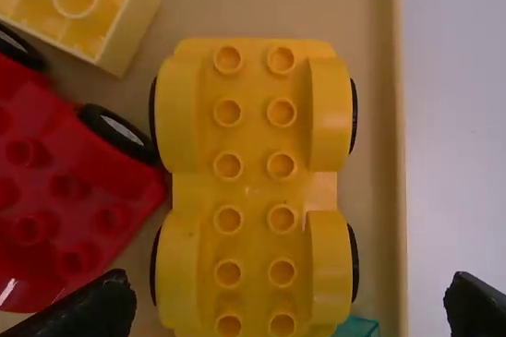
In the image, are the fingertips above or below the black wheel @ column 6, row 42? The fingertips appear below the black wheel @ column 6, row 42 in the image.
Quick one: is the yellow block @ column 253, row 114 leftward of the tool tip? yep
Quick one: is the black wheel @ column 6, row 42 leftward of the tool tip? yep
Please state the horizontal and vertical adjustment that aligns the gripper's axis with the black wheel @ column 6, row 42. The gripper should go 0.083m to the left and 0.058m up.
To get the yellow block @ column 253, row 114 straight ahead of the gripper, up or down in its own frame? The gripper should go up.
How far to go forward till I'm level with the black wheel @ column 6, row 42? Still 0.040m.
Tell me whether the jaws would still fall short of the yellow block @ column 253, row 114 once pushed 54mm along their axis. nope
